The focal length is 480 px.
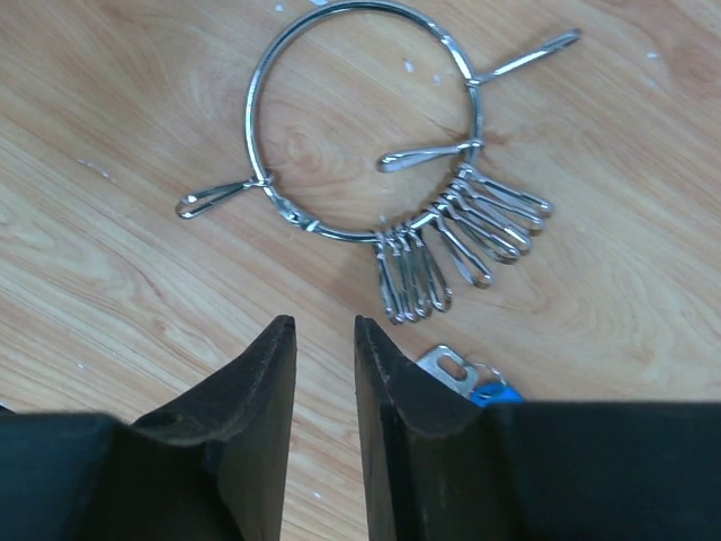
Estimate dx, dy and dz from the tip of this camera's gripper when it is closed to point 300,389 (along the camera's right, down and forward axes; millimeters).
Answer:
(-9, 33, 55)

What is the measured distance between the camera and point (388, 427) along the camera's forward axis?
0.08m

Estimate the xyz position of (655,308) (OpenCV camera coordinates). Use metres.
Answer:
(0.116, 0.015, 0.197)

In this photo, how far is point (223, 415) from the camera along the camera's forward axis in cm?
7.5

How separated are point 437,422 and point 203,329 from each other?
145 millimetres

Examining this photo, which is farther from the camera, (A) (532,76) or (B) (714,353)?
(B) (714,353)

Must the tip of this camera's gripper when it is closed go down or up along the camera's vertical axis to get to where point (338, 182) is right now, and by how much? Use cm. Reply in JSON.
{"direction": "up", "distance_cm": 5.0}

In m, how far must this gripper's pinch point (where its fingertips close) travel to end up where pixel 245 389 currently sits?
0.06

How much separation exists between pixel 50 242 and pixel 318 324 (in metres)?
0.11

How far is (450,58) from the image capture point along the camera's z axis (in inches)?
6.66

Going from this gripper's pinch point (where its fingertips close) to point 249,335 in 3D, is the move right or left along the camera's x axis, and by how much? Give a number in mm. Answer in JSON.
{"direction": "left", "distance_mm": 29}

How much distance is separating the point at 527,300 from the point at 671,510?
6.70 inches

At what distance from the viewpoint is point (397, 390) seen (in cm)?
8.8

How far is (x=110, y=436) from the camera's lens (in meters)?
0.04

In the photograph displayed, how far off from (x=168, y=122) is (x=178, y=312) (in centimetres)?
7.5

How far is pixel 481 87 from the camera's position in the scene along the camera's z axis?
172mm

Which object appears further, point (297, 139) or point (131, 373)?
point (131, 373)

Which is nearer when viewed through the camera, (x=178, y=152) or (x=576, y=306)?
(x=178, y=152)

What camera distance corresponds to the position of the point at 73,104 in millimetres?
169

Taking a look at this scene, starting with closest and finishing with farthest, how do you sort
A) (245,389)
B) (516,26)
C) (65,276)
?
(245,389)
(516,26)
(65,276)

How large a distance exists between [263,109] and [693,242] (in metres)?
0.17

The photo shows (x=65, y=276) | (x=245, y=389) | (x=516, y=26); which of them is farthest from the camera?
(x=65, y=276)

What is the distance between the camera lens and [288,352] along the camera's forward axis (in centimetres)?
12.9

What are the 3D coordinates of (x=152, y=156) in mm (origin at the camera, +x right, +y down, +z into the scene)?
(-78, -43, 175)

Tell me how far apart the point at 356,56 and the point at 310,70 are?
17 millimetres

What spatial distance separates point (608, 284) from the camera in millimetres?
194

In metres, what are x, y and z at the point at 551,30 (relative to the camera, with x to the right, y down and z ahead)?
(0.065, -0.082, 0.168)
